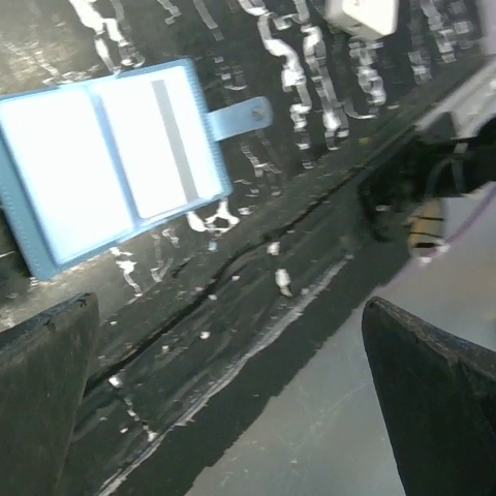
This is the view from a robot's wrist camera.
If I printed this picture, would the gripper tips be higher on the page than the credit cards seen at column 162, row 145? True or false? False.
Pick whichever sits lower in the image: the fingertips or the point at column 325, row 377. In the image, the point at column 325, row 377 appears lower than the fingertips.
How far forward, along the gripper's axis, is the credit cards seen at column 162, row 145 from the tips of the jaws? 17.2 cm along the approach axis.
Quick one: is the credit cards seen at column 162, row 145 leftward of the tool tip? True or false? true
